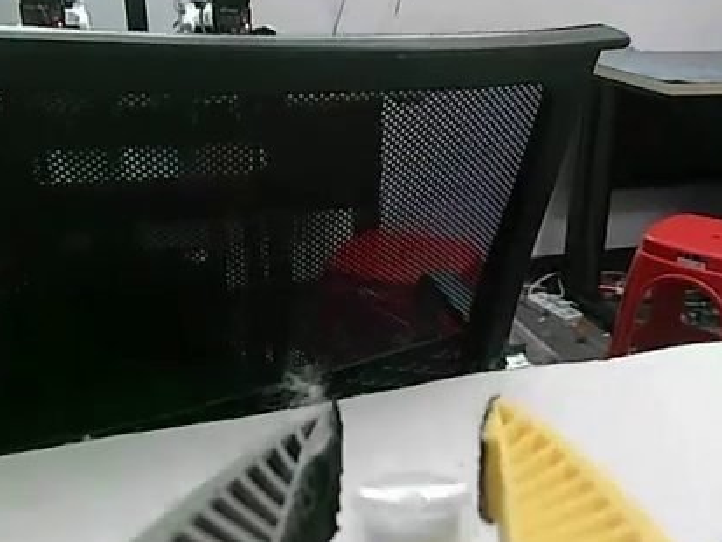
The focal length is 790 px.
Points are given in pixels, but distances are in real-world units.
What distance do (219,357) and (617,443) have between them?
0.331m

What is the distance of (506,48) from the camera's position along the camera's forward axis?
20.56 inches

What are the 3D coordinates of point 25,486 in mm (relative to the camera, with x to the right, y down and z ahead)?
(-169, 109, 412)

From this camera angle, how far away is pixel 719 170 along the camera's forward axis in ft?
7.373

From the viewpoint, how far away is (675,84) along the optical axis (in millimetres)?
1858

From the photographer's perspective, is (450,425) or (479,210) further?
(479,210)

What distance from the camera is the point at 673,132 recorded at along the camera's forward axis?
2.171 m

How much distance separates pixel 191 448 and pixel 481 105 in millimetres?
321

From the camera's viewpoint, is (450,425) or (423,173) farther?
(423,173)

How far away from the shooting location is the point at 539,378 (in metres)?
0.490

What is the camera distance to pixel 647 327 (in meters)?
1.751

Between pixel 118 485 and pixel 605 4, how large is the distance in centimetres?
217.6

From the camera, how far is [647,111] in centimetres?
212.1

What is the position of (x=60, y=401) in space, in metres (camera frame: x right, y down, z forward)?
(-0.225, 0.098, 0.611)

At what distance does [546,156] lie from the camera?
612 millimetres

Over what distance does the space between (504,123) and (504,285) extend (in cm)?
15.5

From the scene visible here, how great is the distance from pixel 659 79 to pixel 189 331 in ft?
5.351

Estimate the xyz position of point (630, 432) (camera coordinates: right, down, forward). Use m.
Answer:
(0.148, 0.089, 0.429)

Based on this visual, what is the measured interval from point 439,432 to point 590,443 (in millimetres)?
82

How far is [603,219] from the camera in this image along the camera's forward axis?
2.210m
